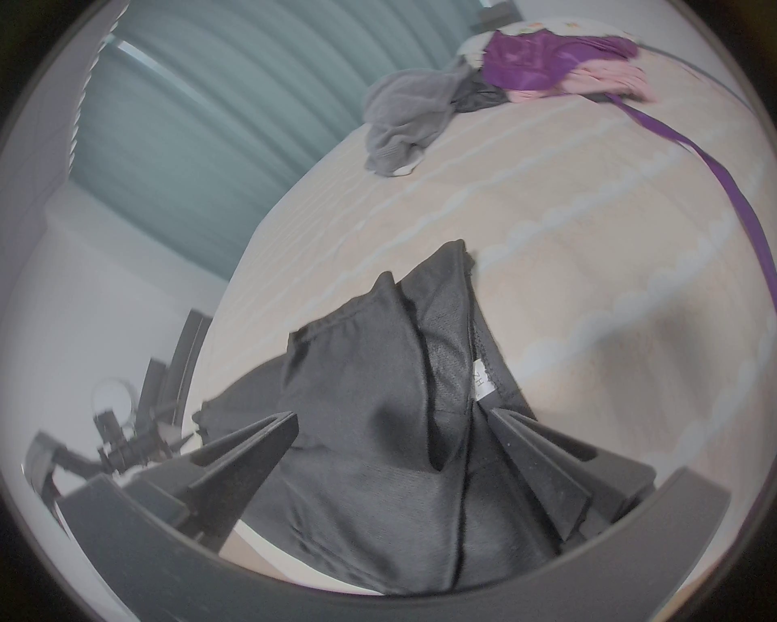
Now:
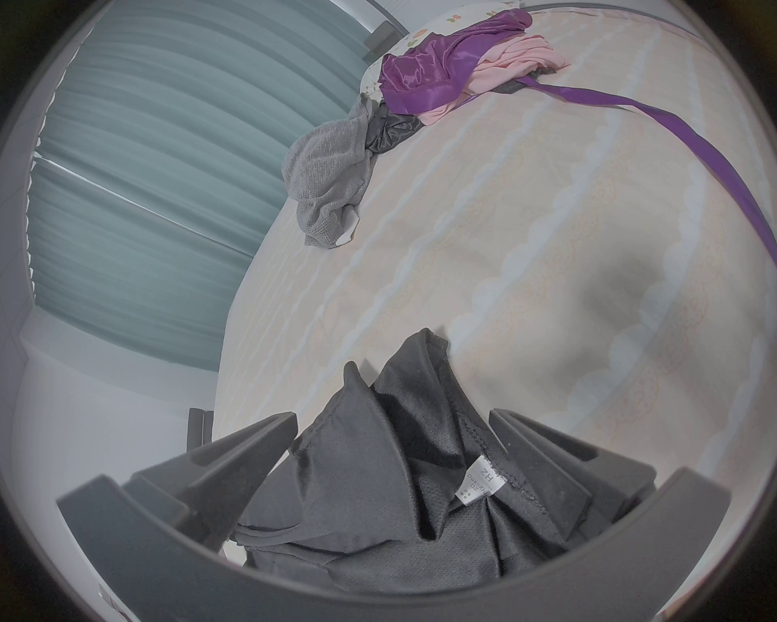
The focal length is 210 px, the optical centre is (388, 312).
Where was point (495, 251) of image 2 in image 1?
[539, 205]
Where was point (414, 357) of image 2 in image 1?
[447, 262]
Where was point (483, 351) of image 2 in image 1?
[505, 273]
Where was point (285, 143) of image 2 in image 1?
[365, 78]
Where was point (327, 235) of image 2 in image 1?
[389, 161]
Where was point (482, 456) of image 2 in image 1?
[479, 360]
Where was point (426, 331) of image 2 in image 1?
[463, 242]
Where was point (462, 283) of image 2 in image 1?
[503, 220]
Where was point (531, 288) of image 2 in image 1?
[562, 238]
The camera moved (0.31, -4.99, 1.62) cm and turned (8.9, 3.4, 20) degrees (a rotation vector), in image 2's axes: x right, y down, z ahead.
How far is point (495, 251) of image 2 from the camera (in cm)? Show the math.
Match in image 1: (539, 205)
Lens distortion: too large to triangulate
Estimated depth ≈ 12.5 cm
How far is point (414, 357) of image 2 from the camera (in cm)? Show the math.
Match in image 1: (447, 262)
Lens distortion: small
With the camera's turn undone = (447, 262) rotated by (-8.9, -3.4, -20) degrees = (418, 281)
Shift in y = 281 - 357 = -76 px
Pixels from centre = 281 - 312 = -31 px
Depth = (focal length · move down - pixels from centre · move ahead) / shift = (210 · (-4.99) - (-31) · 1.62) / (-76) = (-1047.9 - (-50.22)) / (-76) = -997.68 / (-76) = 13.1 cm
